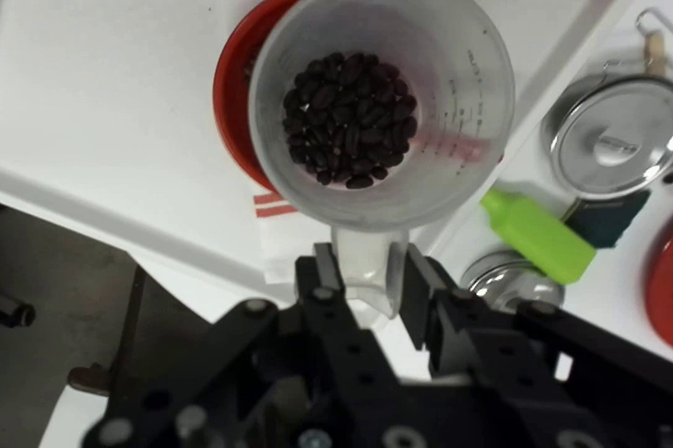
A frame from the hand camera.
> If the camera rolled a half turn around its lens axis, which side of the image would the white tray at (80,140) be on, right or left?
right
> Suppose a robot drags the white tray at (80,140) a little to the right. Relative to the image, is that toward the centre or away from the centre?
toward the centre
